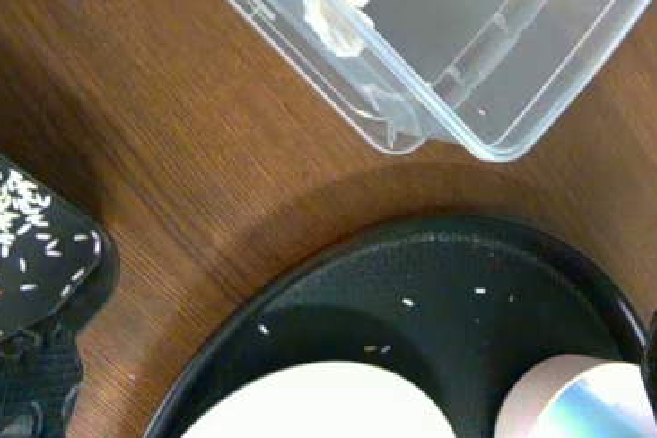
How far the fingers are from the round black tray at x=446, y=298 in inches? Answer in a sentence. The straight-line distance between the gripper tips and the round black tray at x=446, y=298 is 10.7 in.
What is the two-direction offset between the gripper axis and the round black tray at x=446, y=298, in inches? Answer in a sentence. In the gripper's frame, pointing the fingers straight at the round black tray at x=446, y=298 calls for a shift of 1.9 in to the right and 6.8 in down.
